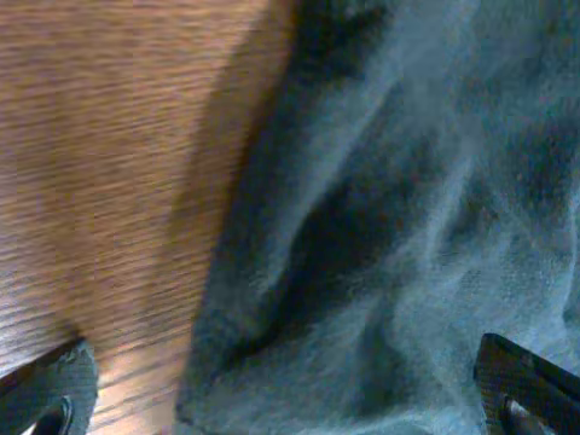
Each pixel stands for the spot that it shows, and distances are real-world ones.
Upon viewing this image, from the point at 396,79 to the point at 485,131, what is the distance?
0.131ft

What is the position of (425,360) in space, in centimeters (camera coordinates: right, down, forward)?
(4.5, 4.8, 13.0)

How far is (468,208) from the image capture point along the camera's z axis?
13.0 centimetres

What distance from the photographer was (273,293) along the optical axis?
0.366ft

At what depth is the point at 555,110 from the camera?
0.135 metres

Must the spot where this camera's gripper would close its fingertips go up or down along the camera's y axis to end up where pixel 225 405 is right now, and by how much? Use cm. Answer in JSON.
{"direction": "down", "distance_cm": 2.0}

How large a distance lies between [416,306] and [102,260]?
0.309ft

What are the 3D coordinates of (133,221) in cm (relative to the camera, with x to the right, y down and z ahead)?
(-3.9, 0.1, 9.7)

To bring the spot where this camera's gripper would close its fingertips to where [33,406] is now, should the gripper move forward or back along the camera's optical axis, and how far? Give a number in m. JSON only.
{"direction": "back", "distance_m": 0.023}

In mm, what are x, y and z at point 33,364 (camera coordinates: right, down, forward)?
(-51, 29, 77)

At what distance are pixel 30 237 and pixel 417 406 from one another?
12.4 cm

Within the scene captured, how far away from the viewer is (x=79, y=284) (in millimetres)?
95

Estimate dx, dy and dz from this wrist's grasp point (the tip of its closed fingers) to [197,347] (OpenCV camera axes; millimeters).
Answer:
(-25, 2, 13)

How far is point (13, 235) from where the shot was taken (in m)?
0.088

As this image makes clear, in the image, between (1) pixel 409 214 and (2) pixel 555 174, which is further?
(2) pixel 555 174

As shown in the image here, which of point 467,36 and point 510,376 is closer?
point 510,376

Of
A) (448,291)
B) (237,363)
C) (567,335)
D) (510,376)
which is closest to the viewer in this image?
(510,376)

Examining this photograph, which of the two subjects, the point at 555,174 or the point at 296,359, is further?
the point at 555,174

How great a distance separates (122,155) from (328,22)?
6.2 centimetres

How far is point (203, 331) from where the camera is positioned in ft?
0.354

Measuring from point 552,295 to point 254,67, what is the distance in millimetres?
135

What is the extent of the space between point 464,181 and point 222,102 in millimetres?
82

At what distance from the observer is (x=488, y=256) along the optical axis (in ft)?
0.442

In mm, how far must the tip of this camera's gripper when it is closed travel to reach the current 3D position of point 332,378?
33

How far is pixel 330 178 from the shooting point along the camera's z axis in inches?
4.39

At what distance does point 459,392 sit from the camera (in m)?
0.137

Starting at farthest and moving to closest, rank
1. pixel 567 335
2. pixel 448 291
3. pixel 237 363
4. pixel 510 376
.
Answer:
pixel 567 335, pixel 448 291, pixel 237 363, pixel 510 376
